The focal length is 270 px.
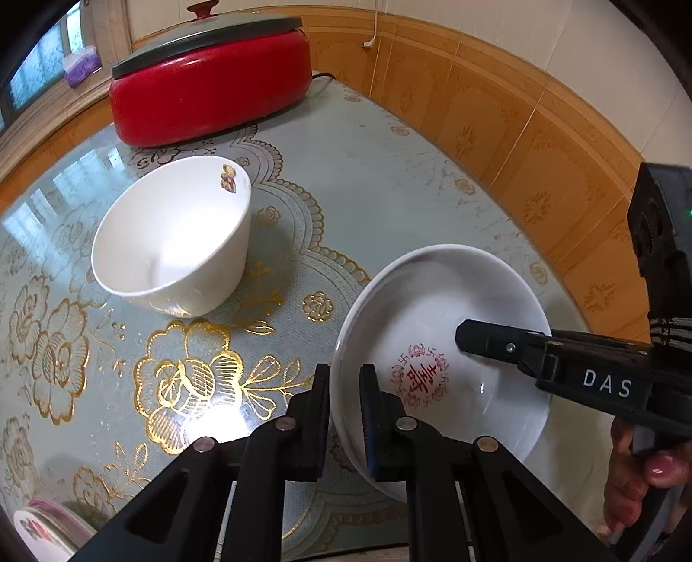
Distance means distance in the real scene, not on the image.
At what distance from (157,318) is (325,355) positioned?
0.403ft

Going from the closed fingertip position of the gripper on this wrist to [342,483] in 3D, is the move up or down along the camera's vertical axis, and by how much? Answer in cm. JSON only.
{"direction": "down", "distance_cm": 7.0}

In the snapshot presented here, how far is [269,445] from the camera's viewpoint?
6.4 cm

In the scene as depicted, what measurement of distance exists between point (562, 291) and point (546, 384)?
203mm

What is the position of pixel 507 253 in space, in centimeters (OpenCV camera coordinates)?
(15.6, -4.7, 21.8)

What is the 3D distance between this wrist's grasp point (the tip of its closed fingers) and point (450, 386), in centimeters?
6.1

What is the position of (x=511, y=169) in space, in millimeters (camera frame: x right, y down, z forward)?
(639, -508, 775)

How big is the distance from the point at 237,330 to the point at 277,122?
283 mm

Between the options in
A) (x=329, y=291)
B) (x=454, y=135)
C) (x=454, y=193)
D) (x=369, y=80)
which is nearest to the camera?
(x=329, y=291)

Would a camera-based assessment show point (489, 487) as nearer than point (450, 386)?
Yes

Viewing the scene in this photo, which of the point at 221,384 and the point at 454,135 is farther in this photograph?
the point at 454,135

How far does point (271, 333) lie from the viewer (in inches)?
6.38

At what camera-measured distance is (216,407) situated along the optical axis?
0.450ft

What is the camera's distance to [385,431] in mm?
73

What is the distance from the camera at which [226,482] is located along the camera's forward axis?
0.198 ft

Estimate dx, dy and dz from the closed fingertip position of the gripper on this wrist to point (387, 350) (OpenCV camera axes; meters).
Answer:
(0.023, -0.009, 0.006)

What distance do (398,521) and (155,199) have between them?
0.27 meters

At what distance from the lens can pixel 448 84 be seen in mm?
768

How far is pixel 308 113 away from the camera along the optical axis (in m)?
0.30

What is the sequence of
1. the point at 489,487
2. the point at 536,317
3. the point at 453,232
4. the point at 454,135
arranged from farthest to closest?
1. the point at 454,135
2. the point at 453,232
3. the point at 536,317
4. the point at 489,487

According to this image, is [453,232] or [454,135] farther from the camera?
[454,135]

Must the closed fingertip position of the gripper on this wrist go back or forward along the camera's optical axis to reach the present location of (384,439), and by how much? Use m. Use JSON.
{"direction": "back", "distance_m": 0.059}

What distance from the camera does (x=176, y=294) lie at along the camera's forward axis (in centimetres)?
11.2

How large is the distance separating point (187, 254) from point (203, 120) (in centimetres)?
18.9

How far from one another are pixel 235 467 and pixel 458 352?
125mm

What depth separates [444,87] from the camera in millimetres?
794

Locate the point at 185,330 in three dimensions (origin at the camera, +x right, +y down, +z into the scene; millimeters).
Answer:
(-106, 19, 155)
